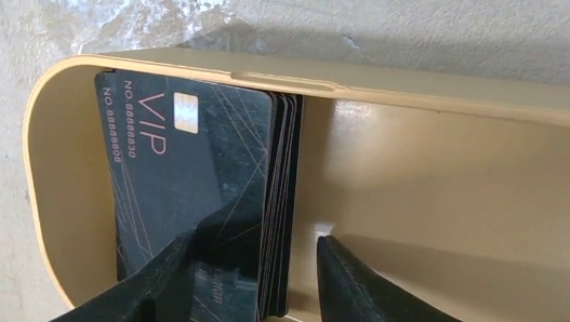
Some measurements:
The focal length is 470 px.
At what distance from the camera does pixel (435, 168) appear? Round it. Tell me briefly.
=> 0.13 m from the camera.
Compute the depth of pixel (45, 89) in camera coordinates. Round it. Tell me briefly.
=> It's 0.13 m away.
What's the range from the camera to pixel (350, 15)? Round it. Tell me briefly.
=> Around 0.14 m.
